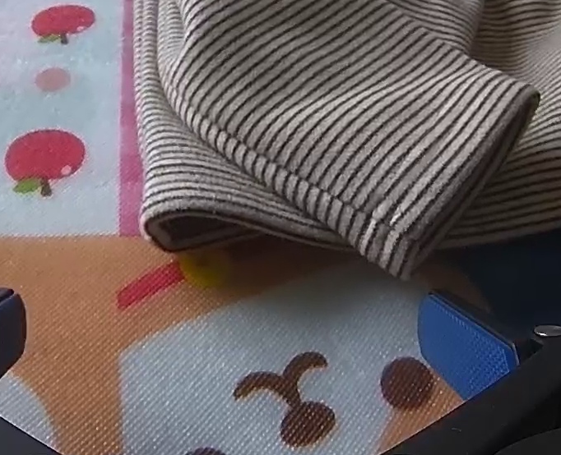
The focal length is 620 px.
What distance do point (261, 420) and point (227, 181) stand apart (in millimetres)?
71

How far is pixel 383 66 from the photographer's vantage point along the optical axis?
0.679 ft

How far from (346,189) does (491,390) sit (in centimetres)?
10.2

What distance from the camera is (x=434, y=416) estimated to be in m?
0.174

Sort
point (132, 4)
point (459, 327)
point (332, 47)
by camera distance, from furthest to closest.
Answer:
point (132, 4)
point (332, 47)
point (459, 327)

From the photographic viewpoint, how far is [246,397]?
174 millimetres

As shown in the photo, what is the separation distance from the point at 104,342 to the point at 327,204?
78mm

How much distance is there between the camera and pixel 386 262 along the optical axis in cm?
17.9

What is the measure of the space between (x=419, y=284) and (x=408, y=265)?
25 millimetres

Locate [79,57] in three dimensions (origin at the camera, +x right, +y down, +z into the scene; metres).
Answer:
(-0.086, -0.073, 0.249)

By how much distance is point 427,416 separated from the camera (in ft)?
0.571

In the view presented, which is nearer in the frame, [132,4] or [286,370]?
[286,370]

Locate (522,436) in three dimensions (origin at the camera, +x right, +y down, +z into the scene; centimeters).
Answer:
(3.4, 3.0, 7.9)

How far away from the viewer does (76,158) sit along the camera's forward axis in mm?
216

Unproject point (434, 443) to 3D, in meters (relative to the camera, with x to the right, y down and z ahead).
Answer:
(0.020, 0.027, 0.073)

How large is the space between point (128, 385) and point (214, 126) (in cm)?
8.6

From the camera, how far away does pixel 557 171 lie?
21.7 cm

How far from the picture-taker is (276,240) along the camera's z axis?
20.5 cm

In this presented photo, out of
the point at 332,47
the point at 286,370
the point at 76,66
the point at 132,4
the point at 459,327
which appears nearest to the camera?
the point at 459,327

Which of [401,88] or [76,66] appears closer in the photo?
[401,88]

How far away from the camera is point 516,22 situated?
0.287 m

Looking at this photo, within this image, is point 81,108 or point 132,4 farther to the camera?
point 132,4
